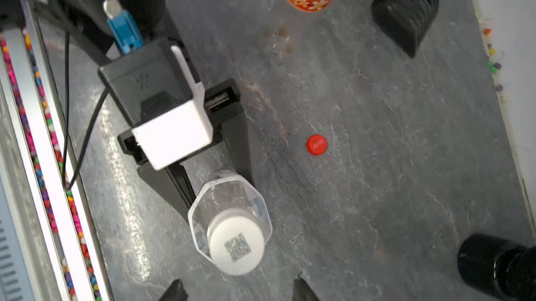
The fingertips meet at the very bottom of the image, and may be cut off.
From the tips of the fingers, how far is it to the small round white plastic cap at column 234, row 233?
27 millimetres
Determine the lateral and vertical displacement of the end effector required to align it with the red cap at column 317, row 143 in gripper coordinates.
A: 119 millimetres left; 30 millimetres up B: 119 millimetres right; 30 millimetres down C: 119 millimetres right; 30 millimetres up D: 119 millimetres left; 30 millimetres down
B: 119 millimetres right; 30 millimetres down
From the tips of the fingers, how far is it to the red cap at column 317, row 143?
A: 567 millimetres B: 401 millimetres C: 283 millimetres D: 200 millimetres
C: 283 millimetres
